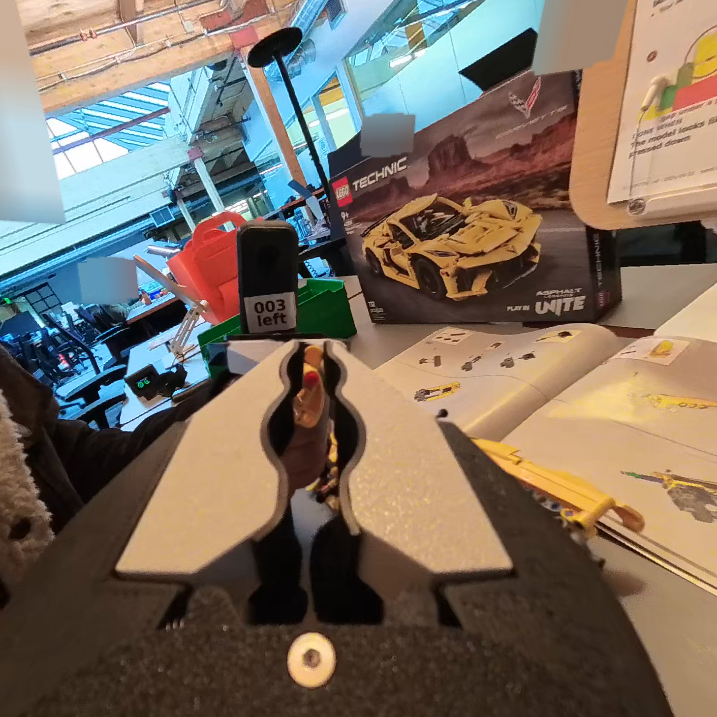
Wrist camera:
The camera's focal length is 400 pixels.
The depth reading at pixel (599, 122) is three hundred eighty-eight millimetres.
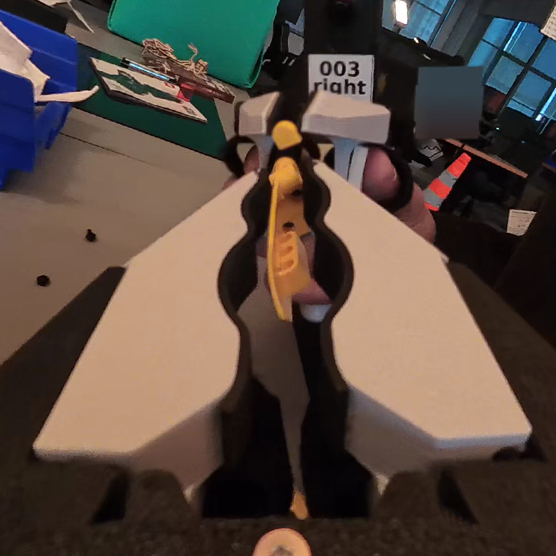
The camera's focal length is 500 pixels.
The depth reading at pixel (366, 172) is two hundred twenty-one millimetres.
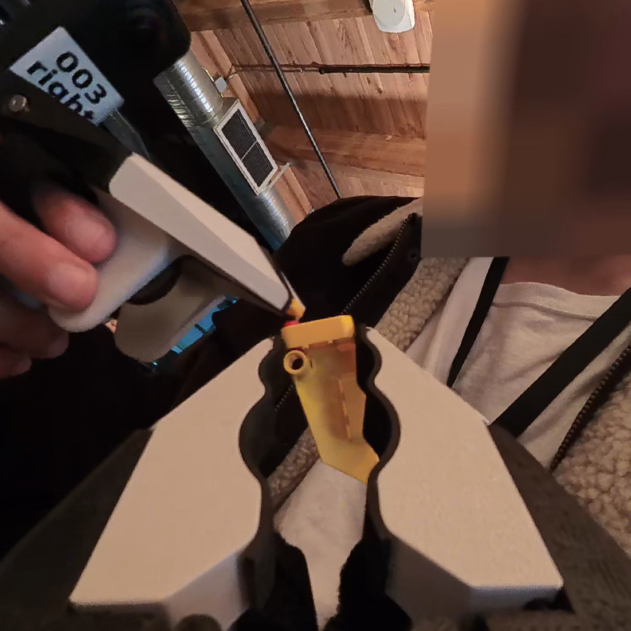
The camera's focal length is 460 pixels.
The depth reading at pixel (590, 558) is sixty-three millimetres.
